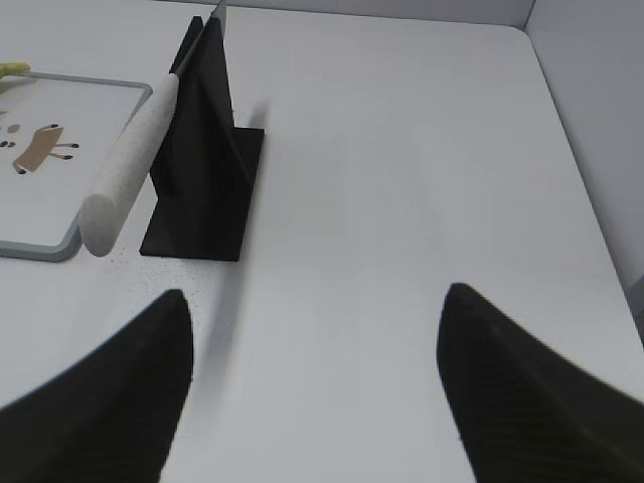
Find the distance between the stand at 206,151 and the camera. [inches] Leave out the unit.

15.1

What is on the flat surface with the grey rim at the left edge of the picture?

There is a small brown item with dark prongs or tips, and part of a yellowish item behind it.

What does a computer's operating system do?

It manages the computer's hardware and lets other programs run on it.

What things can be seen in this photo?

A white table holds a black stand, a pale rod-shaped object, and a white tray or board with a grey rim and small brown and yellowish items on it.

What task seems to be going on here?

Unclear, perhaps tabletop object handling

